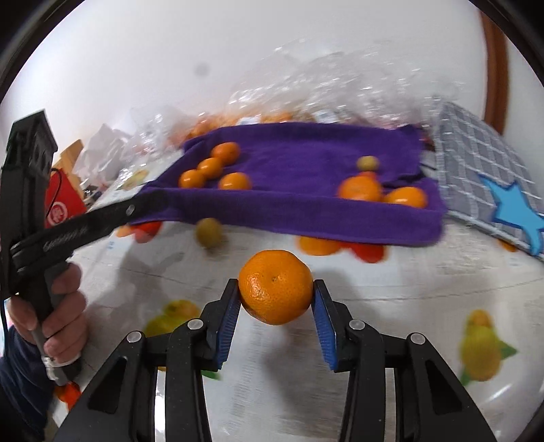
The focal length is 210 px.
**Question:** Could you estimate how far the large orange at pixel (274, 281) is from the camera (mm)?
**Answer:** 102 mm

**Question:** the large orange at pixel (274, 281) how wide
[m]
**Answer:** 0.038 m

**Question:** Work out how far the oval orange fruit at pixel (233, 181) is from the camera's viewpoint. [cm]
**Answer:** 21.3 cm

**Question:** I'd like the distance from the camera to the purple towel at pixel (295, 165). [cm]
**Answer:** 27.5 cm

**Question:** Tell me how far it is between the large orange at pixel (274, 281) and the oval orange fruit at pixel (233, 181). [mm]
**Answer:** 142 mm

